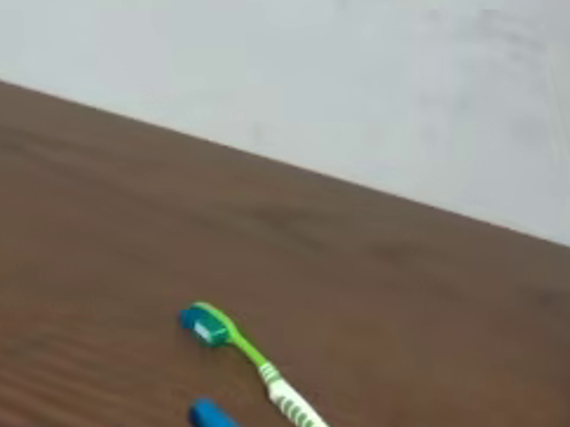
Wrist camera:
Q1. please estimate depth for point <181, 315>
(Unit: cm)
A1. About 39.8cm.

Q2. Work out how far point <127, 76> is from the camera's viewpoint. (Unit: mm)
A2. About 609mm.

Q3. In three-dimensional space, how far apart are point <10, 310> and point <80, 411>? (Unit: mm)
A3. About 78mm.

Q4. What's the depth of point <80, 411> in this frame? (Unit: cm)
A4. About 32.8cm.

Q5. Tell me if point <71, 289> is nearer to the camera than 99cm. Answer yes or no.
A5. Yes.

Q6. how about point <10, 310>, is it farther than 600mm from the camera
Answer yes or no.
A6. No.

